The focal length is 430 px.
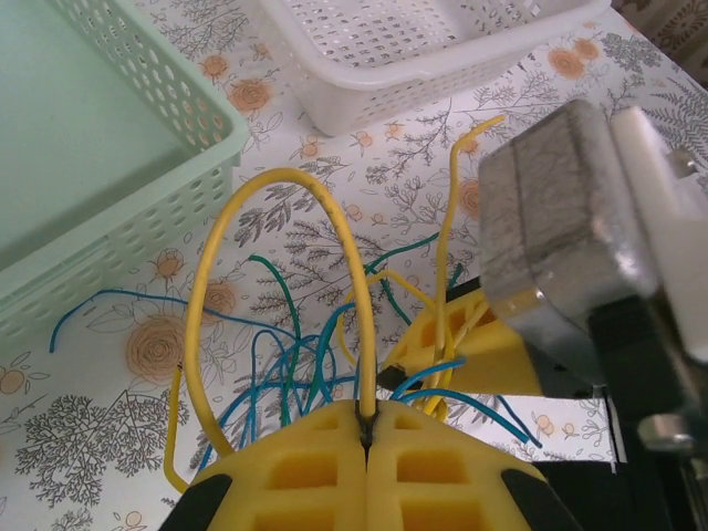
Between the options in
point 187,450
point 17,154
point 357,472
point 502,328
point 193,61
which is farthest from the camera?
point 193,61

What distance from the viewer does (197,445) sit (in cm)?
24.6

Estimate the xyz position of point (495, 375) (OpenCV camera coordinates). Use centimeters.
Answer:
(5.1, 4.0, 15.8)

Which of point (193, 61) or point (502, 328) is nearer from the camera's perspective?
point (502, 328)

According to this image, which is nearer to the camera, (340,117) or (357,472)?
(357,472)

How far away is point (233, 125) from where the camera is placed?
0.233 meters

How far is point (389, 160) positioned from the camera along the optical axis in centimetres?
35.0

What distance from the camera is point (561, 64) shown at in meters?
0.444

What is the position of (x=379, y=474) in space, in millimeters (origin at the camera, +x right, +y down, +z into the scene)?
(3, 30, 63)

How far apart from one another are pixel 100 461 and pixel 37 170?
19.0cm

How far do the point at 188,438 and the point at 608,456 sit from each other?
280mm

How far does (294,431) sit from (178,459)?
20.4 cm

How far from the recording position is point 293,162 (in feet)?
1.083

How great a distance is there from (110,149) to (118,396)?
0.168 meters

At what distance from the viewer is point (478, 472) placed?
6.3 cm

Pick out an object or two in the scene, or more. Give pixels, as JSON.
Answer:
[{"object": "yellow cable", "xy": [277, 175]}]

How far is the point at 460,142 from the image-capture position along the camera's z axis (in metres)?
0.365

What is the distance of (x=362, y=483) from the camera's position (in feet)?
0.199
